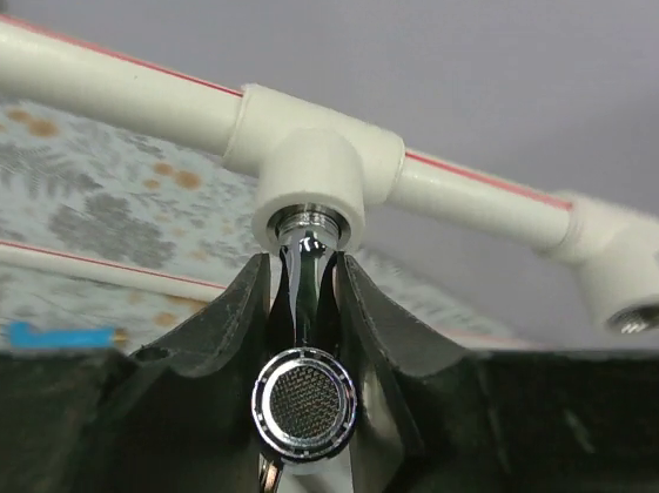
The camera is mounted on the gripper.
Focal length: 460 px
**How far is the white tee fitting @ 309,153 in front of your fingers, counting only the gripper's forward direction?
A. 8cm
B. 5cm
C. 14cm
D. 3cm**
D

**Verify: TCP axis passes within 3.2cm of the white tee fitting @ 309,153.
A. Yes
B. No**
A

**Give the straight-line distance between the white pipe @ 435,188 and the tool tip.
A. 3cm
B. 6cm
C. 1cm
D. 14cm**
B

